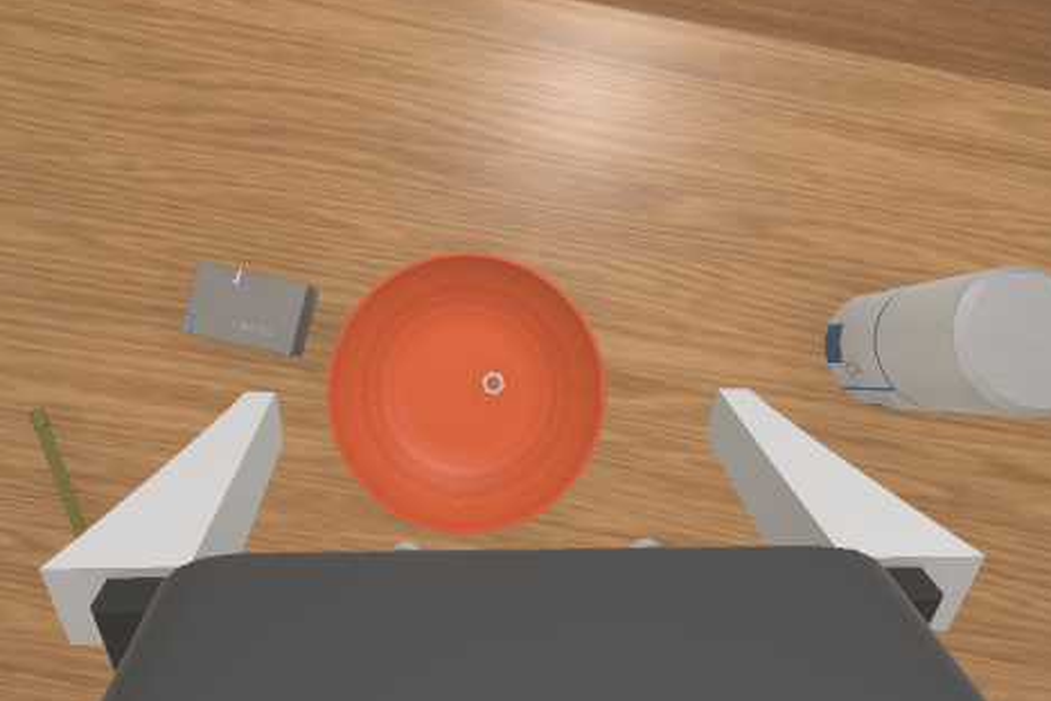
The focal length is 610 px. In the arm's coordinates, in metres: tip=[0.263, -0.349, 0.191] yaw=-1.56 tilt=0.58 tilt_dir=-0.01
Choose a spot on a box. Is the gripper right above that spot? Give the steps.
Box: pixel (249, 309)
Spot straight below the gripper: (465, 392)
Gap right in the picture ≈ -0.129 m
Gap up in the picture ≈ 0.051 m
Picture right, in the arm's axes = (cos(yaw), sin(yaw)) = (cos(-1.56), sin(-1.56)) = (0.011, -1.000)
Picture up, in the arm's axes = (-sin(yaw), cos(yaw)) = (1.000, 0.011)
Move = gap right × picture right + gap up × picture up = -0.129 × (0.011, -1.000) + 0.051 × (1.000, 0.011) = (0.050, 0.130) m
New position = tip + move = (0.263, -0.349) + (0.050, 0.130) = (0.313, -0.219) m
Distance to move = √(0.050² + 0.130²) = 0.139 m
Lined up (within 0.02 m)? 0.139 ≥ 0.02, so no
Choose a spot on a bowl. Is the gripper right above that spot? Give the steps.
Bowl: pixel (440, 404)
Spot straight below the gripper: (465, 392)
Gap right in the picture ≈ -0.016 m
Gap up in the picture ≈ -0.007 m
Picture right, in the arm's axes = (cos(yaw), sin(yaw)) = (cos(-1.56), sin(-1.56)) = (0.011, -1.000)
Picture up, in the arm's axes = (-sin(yaw), cos(yaw)) = (1.000, 0.011)
Move = gap right × picture right + gap up × picture up = -0.016 × (0.011, -1.000) + (-0.007) × (1.000, 0.011) = (-0.007, 0.016) m
New position = tip + move = (0.263, -0.349) + (-0.007, 0.016) = (0.256, -0.333) m
Distance to move = √((-0.007)² + 0.016²) = 0.017 m
Lined up (within 0.02 m)? 0.017 < 0.02, so yes
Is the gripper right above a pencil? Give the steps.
Pencil: pixel (59, 472)
Spot straight below the gripper: (465, 392)
Gap right in the picture ≈ -0.247 m
Gap up in the picture ≈ -0.044 m
Picture right, in the arm's axes = (cos(yaw), sin(yaw)) = (cos(-1.56), sin(-1.56)) = (0.011, -1.000)
Picture up, in the arm's axes = (-sin(yaw), cos(yaw)) = (1.000, 0.011)
Move = gap right × picture right + gap up × picture up = -0.247 × (0.011, -1.000) + (-0.044) × (1.000, 0.011) = (-0.047, 0.247) m
New position = tip + move = (0.263, -0.349) + (-0.047, 0.247) = (0.216, -0.102) m
Distance to move = √((-0.047)² + 0.247²) = 0.251 m
Lined up (within 0.02 m)? 0.251 ≥ 0.02, so no
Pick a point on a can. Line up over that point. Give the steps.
Can: pixel (968, 345)
Spot straight below the gripper: (465, 392)
Gap right in the picture ≈ 0.238 m
Gap up in the picture ≈ 0.021 m
Picture right, in the arm's axes = (cos(yaw), sin(yaw)) = (cos(-1.56), sin(-1.56)) = (0.011, -1.000)
Picture up, in the arm's axes = (-sin(yaw), cos(yaw)) = (1.000, 0.011)
Move = gap right × picture right + gap up × picture up = 0.238 × (0.011, -1.000) + 0.021 × (1.000, 0.011) = (0.024, -0.238) m
New position = tip + move = (0.263, -0.349) + (0.024, -0.238) = (0.287, -0.587) m
Distance to move = √(0.024² + (-0.238)²) = 0.239 m
Already lined up (within 0.02 m)? 0.239 ≥ 0.02, so no
